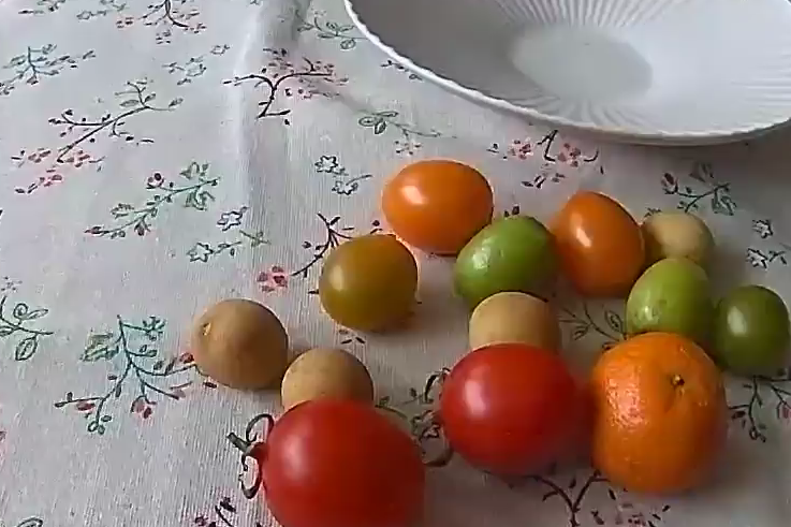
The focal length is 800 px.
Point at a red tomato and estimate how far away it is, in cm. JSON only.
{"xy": [338, 472], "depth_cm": 18.2}
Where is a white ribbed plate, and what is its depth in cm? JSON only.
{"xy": [565, 17], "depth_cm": 34.4}
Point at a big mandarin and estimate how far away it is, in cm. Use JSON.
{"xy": [660, 409], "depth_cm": 18.5}
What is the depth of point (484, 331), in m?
0.22
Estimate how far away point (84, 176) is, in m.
0.30
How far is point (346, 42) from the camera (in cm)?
35.6
